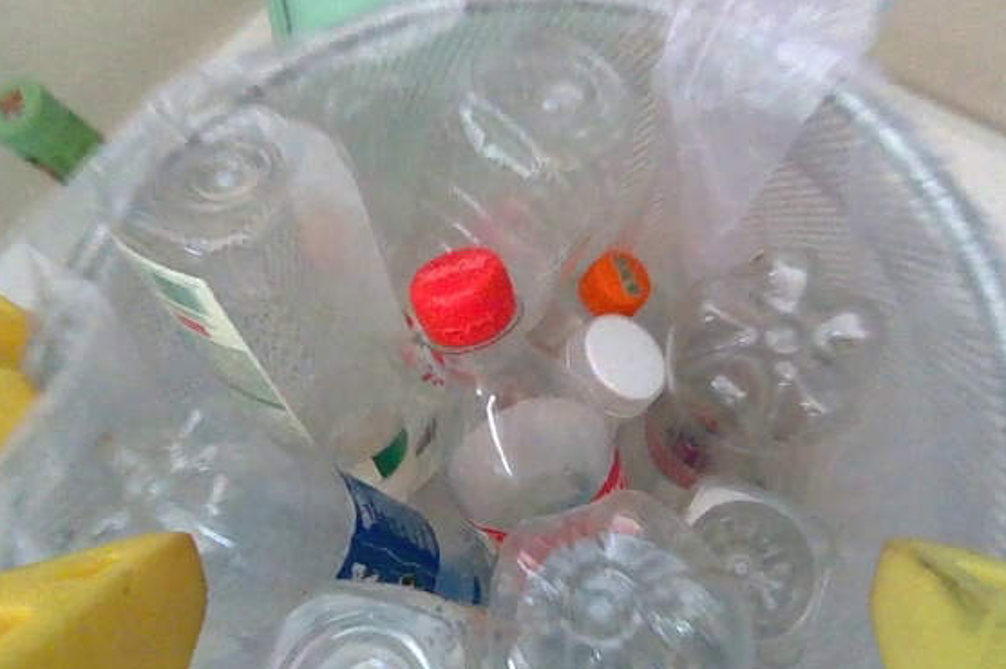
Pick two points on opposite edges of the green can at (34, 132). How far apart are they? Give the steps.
Physical span ≈ 5.0 cm
Endpoints: (16, 155), (60, 100)
Span in the image = √((60 - 16)² + (155 - 100)²) = 70 px
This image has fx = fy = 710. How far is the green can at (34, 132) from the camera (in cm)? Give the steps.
Distance from the camera = focal length × physical span / span in the image = 710 × 5.0 / 70 = 50.7 cm
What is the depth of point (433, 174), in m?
0.243
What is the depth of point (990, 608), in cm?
7.2
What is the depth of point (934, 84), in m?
0.491
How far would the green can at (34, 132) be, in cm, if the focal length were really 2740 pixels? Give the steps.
Distance from the camera = focal length × physical span / span in the image = 2740 × 5.0 / 70 = 195.7 cm
